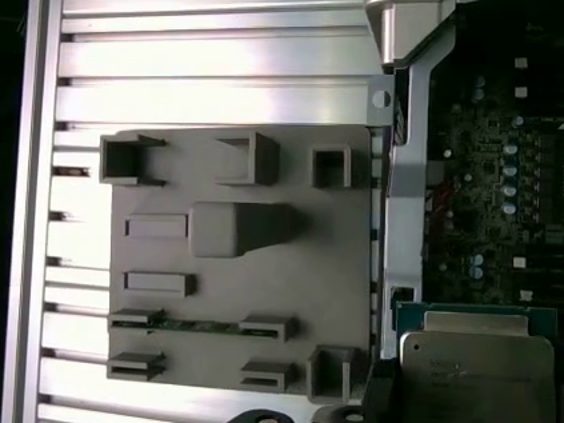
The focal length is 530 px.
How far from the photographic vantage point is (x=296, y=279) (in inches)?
15.58

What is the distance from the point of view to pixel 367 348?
38.0 centimetres

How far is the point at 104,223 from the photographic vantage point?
1.463 ft

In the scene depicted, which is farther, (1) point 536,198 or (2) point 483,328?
(1) point 536,198

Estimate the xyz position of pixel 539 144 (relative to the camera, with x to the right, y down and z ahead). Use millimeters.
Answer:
(171, -44, 338)

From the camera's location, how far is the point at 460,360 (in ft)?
0.46

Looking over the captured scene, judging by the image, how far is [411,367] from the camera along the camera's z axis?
142mm

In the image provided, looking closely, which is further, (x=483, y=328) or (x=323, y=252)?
(x=323, y=252)

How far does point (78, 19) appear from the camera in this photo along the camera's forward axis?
454 millimetres

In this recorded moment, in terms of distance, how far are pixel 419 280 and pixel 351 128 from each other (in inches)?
7.20

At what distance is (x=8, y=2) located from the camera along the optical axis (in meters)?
1.39

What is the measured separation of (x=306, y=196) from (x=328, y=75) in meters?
0.09

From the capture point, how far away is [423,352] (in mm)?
142

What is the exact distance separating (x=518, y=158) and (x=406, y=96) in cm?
14.5

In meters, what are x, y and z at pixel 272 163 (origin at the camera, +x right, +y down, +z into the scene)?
(-0.007, -0.036, 0.395)

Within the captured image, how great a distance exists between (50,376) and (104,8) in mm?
311

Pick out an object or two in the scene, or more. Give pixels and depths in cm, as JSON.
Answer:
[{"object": "cpu", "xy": [476, 398], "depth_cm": 13.7}]

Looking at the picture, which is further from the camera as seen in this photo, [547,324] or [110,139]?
[110,139]
